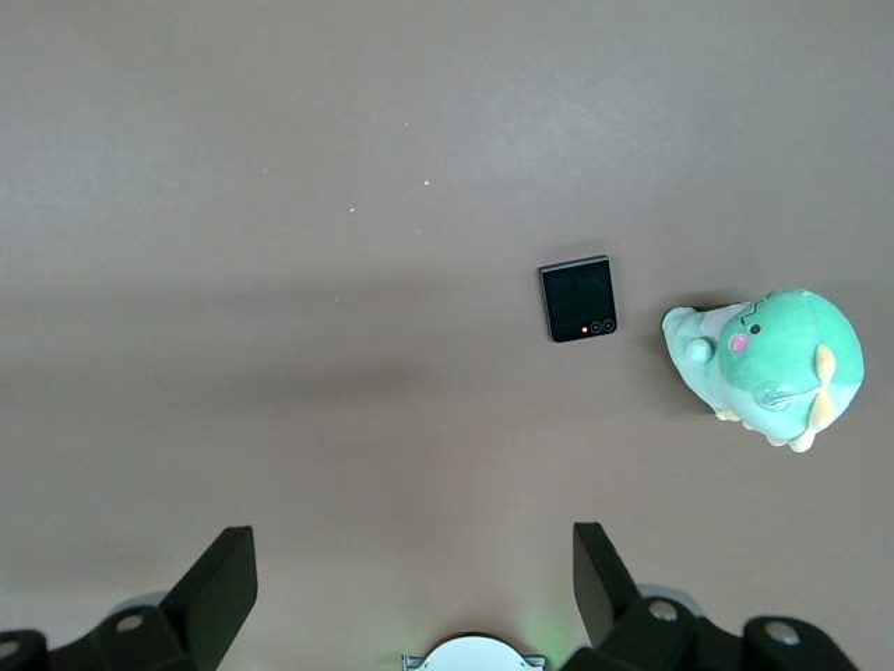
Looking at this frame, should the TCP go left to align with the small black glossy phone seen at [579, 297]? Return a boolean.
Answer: false
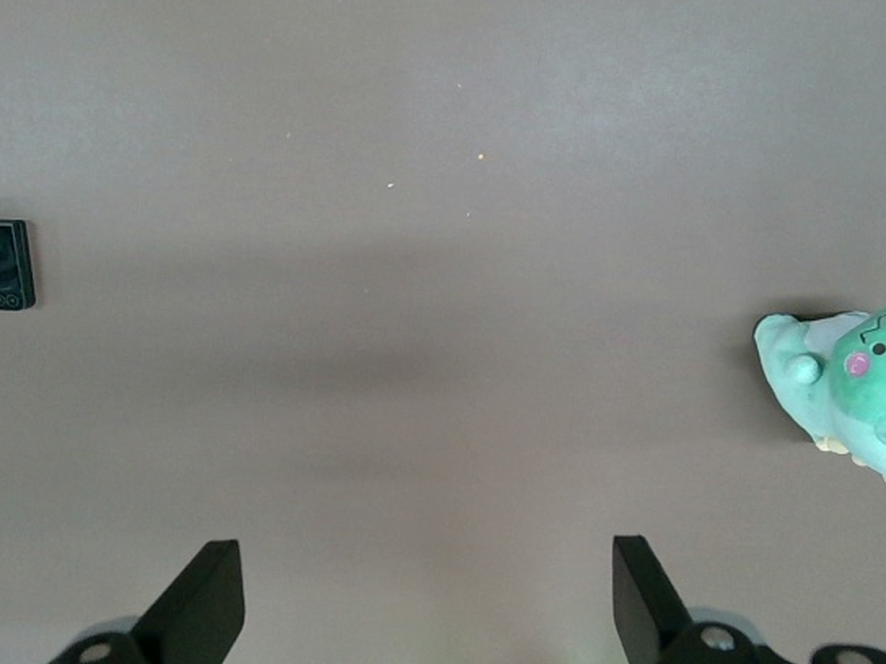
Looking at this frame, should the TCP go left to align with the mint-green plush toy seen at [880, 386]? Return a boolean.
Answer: false
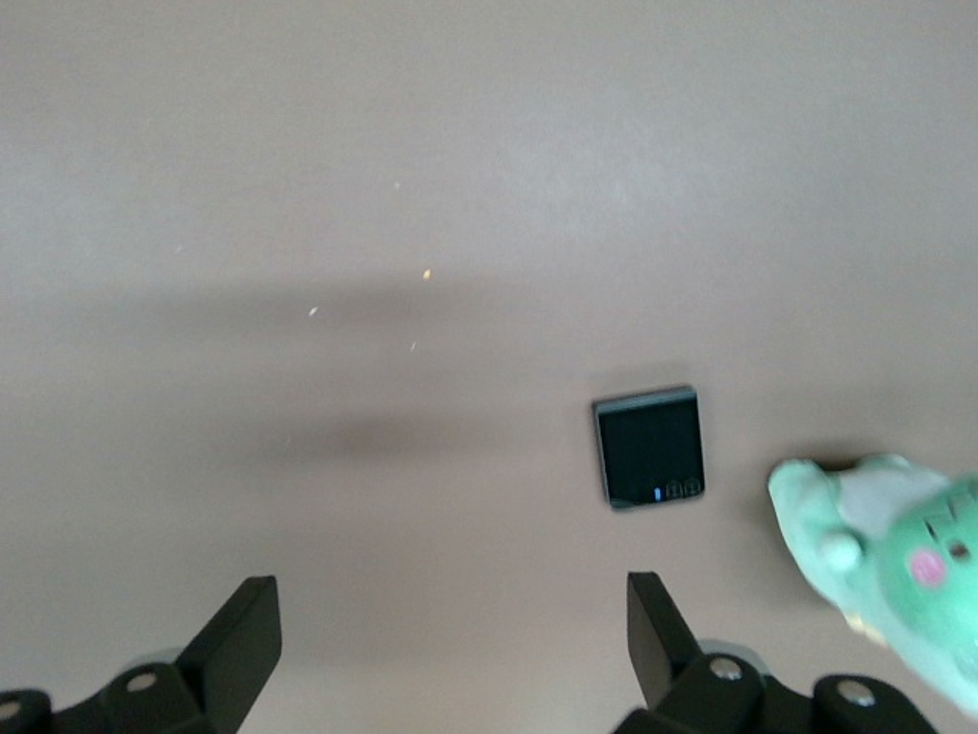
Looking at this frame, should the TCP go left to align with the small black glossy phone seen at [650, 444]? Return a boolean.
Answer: false
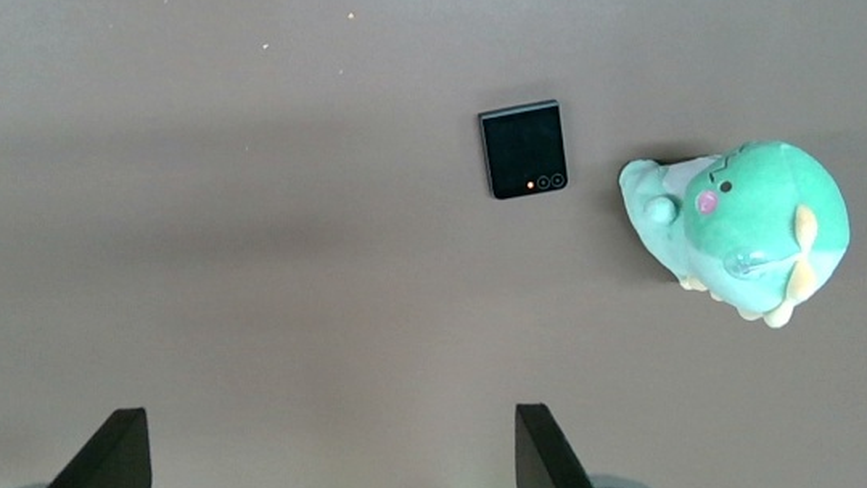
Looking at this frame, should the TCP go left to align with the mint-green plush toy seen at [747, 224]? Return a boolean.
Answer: false
